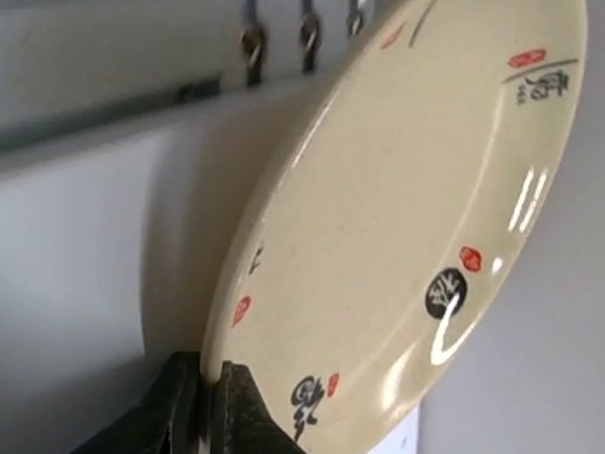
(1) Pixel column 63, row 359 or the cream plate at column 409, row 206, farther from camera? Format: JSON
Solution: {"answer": "cream plate at column 409, row 206"}
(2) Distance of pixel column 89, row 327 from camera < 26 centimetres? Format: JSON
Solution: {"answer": true}
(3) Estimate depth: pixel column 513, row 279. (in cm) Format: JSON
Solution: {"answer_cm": 27.1}
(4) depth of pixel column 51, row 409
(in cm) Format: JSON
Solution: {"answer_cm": 11.6}
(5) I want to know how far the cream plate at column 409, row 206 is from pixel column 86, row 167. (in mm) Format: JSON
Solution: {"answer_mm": 112}
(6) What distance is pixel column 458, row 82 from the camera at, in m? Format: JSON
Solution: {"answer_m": 0.191}
